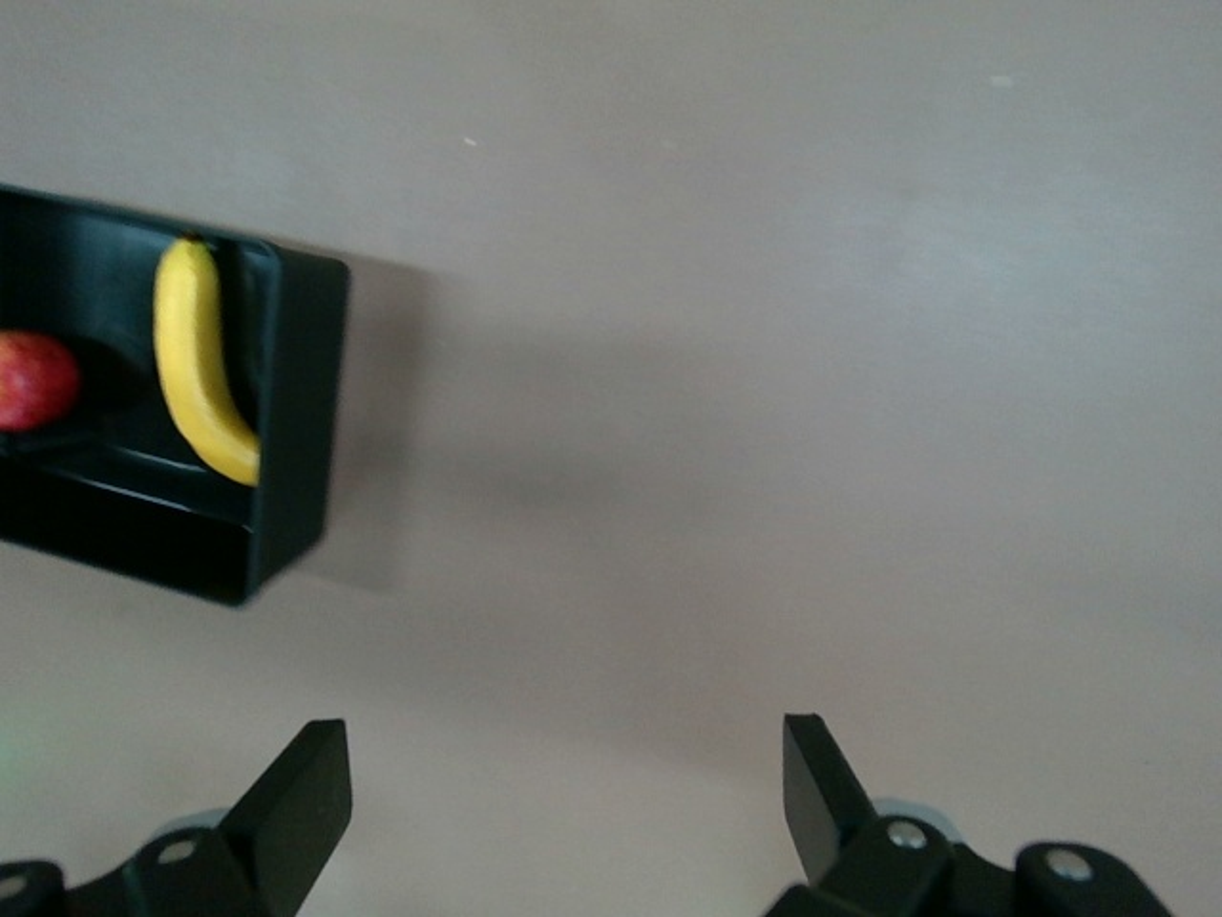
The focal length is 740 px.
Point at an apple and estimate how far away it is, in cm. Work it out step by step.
Location: (41, 373)
Edge pixels: (40, 333), (40, 426)
Apparent size = 426 − 333 = 93 px
Real size ≈ 7.1 cm
Distance from the camera = focal length × real size ÷ apparent size = 740 × 7.1 ÷ 93 = 56.5 cm
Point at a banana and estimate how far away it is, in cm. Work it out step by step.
Location: (188, 352)
Edge pixels: (169, 248), (225, 477)
Apparent size = √((225 − 169)² + (477 − 248)²) = 236 px
Real size ≈ 16.6 cm
Distance from the camera = focal length × real size ÷ apparent size = 740 × 16.6 ÷ 236 = 52.1 cm
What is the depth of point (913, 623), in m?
0.508
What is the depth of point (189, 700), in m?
0.646
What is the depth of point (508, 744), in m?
0.592
